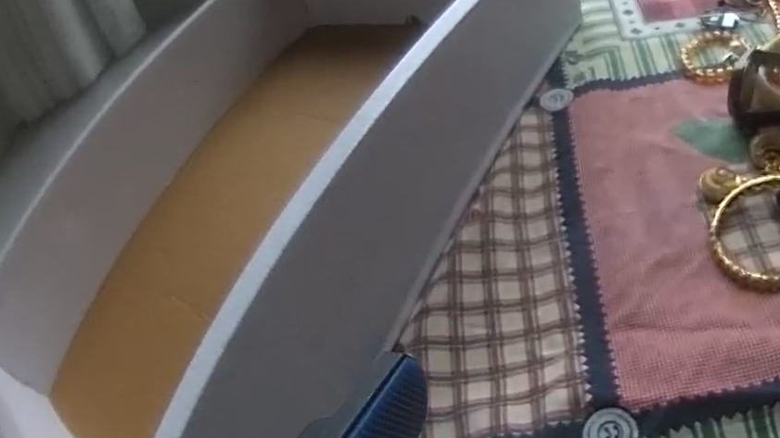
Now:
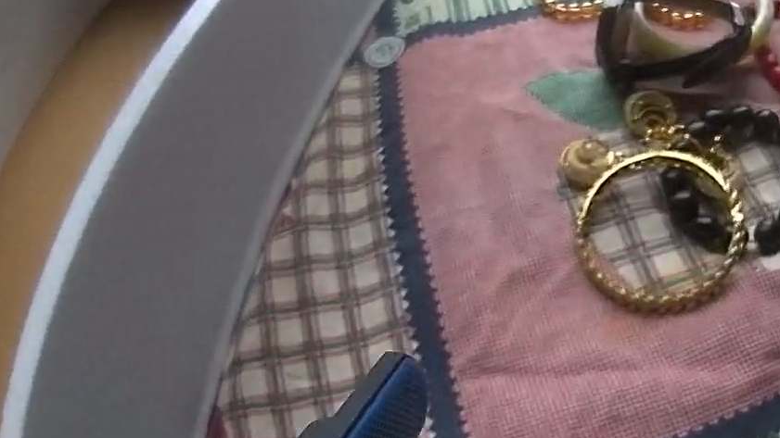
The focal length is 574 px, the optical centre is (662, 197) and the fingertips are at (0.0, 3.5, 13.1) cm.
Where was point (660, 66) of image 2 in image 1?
[777, 114]
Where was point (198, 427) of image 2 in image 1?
[378, 360]
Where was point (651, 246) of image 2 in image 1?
[767, 245]
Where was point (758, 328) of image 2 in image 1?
out of view
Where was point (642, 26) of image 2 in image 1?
[764, 87]
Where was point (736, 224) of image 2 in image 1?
out of view
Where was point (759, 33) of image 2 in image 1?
out of view
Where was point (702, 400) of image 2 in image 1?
out of view
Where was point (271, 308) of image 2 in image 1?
[458, 274]
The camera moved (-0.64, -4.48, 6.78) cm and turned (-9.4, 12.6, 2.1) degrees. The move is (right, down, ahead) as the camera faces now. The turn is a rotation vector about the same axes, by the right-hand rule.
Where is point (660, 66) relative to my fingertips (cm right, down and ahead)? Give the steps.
Same point in image 1: (777, 114)
Lens distortion: small
Without the rotation = (777, 114) rotated by (9.4, -12.6, -2.1) degrees = (646, 15)
Disparity in y = 15 - 66 = -51 px
Pixels from centre = 15 - 197 = -182 px
Depth = (focal length × move down - pixels from centre × move ahead) / disparity = (574 × (-4.48) - (-182) × 6.78) / (-51) = (-2571.52 - (-1233.96)) / (-51) = -1337.56 / (-51) = 26.2 cm
Right of the camera = (x - centre x) × depth / focal length = (660 - 662) × 26.2 / 574 = -0.1 cm
Down from the camera = (y - centre y) × depth / focal length = (66 - 197) × 26.2 / 574 = -6.0 cm
Offset = (right, down, depth) - fingertips = (-0.1, -6.0, 26.2) - (0.0, 3.5, 13.1) = (-0.1, -9.5, 13.1) cm
If I closed now, would that point be between the fingertips? no
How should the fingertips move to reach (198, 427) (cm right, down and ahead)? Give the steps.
Same point in image 1: (378, 360)
Lens distortion: too large to triangulate
Depth ≈ 15.7 cm
Right of the camera ≈ -18.3 cm
Down from the camera ≈ 9.1 cm
Offset = (right, down, depth) - fingertips = (-18.3, 9.1, 15.7) - (0.0, 3.5, 13.1) = (-18.3, 5.6, 2.6) cm
If I closed now, would that point be between the fingertips? no
